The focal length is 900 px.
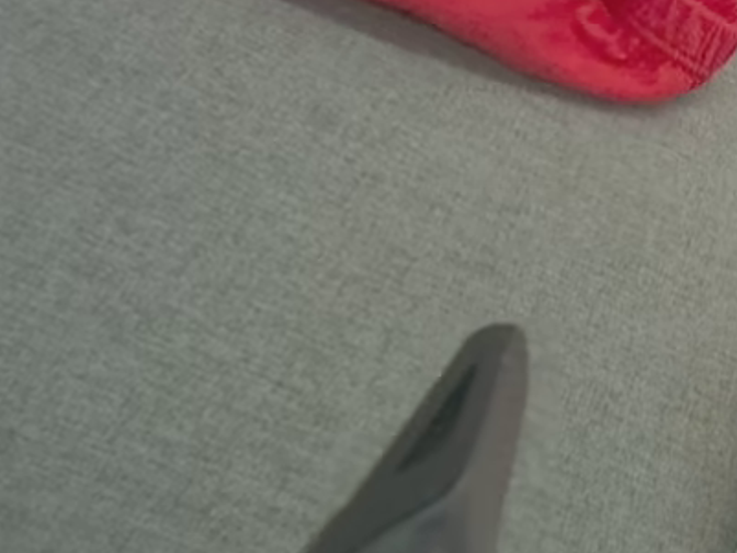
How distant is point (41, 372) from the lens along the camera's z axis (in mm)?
198

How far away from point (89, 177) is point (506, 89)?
102mm

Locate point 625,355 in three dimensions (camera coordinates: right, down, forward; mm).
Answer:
(59, 19, 207)

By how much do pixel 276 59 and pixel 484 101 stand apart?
52mm

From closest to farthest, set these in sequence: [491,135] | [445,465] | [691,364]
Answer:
[445,465] → [691,364] → [491,135]

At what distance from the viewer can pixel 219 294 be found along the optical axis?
0.208 m

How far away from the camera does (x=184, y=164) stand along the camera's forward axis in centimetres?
22.5

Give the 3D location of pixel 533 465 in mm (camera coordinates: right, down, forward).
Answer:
(34, 41, 192)

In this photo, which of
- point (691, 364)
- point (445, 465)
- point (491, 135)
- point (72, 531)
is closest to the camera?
point (445, 465)

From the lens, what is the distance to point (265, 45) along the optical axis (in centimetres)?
24.6

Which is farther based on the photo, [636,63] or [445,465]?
[636,63]

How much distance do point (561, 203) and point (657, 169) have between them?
0.033 meters

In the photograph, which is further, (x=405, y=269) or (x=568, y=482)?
(x=405, y=269)

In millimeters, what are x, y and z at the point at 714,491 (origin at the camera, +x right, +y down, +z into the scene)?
(76, 49, 191)

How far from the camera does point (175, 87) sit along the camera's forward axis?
236mm

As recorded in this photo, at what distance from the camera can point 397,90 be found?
24.2 cm

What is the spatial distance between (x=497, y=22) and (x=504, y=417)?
16.7 cm

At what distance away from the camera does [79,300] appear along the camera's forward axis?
206mm

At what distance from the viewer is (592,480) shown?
7.53 inches

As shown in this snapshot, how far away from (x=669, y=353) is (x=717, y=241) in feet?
0.132

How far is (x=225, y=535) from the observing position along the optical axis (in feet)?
0.608

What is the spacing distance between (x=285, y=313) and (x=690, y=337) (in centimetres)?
9.3
